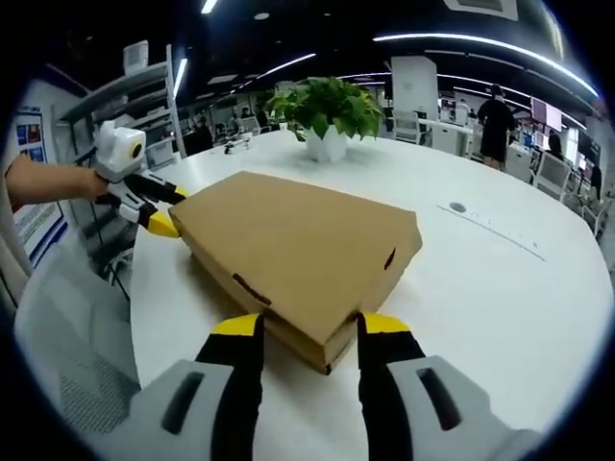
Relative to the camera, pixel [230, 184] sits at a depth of 27.9 centimetres.
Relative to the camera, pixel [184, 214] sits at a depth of 21.3 centimetres.
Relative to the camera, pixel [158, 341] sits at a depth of 16.7 centimetres.
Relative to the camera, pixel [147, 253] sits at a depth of 32.1 centimetres.
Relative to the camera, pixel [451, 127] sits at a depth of 206.4 centimetres.
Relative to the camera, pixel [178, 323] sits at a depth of 19.3 centimetres.
